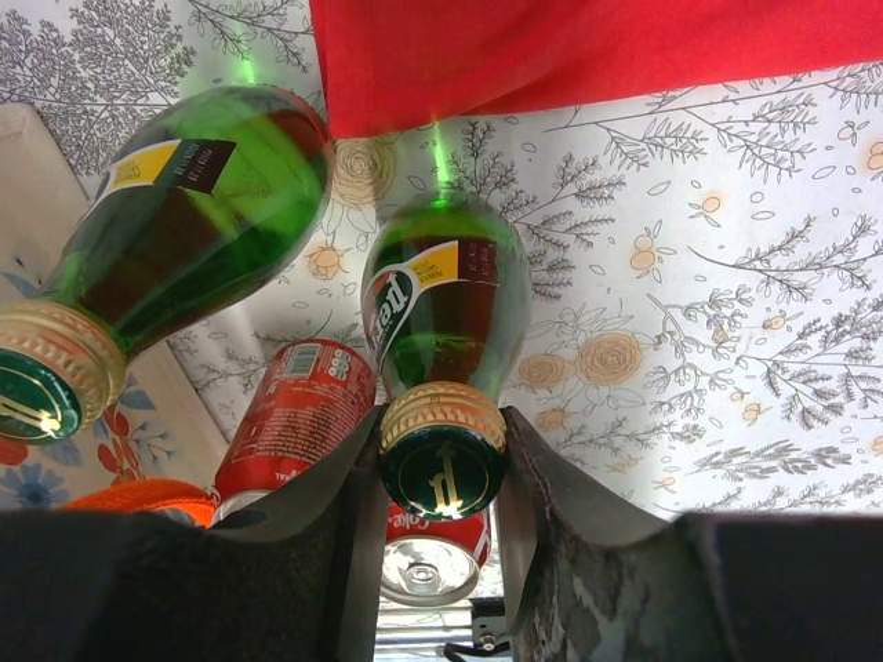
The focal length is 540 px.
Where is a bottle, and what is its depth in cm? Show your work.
Location: (213, 196)
Edges: (95, 195), (195, 320)
Apparent span = √((195 − 95)² + (320 − 195)²) = 160 px
Real span ≈ 4.2 cm
Depth = focal length × real span / apparent span = 540 × 4.2 / 160 = 14.2 cm
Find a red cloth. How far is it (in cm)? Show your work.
Location: (406, 65)
Edges: (322, 68), (811, 68)
Apparent span = 811 − 322 = 489 px
Real span ≈ 21.2 cm
Depth = focal length × real span / apparent span = 540 × 21.2 / 489 = 23.4 cm
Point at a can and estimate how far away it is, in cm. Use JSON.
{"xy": [313, 396], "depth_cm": 26.9}
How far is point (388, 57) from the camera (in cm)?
22.5
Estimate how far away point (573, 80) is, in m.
0.232
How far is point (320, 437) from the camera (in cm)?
25.0
